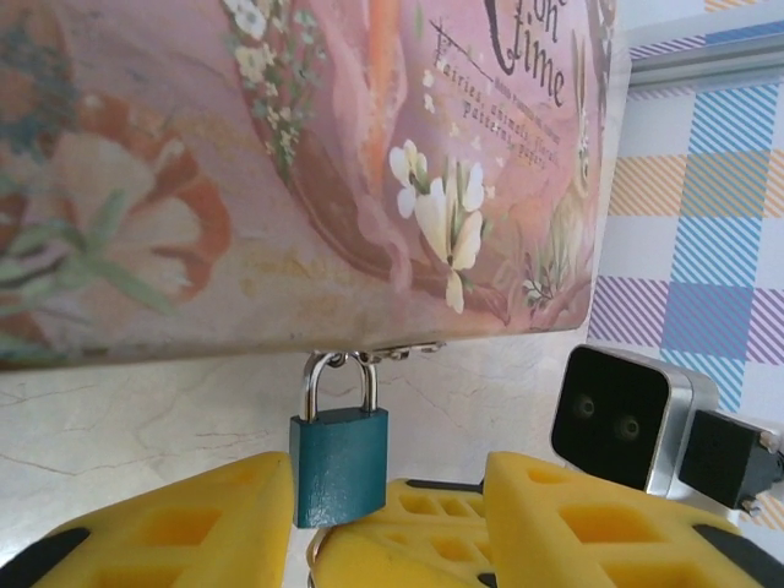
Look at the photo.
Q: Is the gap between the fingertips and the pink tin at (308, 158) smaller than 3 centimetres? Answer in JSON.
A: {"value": false}
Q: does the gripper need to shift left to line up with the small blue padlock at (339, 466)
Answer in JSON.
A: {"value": true}
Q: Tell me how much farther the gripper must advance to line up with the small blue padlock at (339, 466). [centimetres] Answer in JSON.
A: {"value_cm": 1.3}
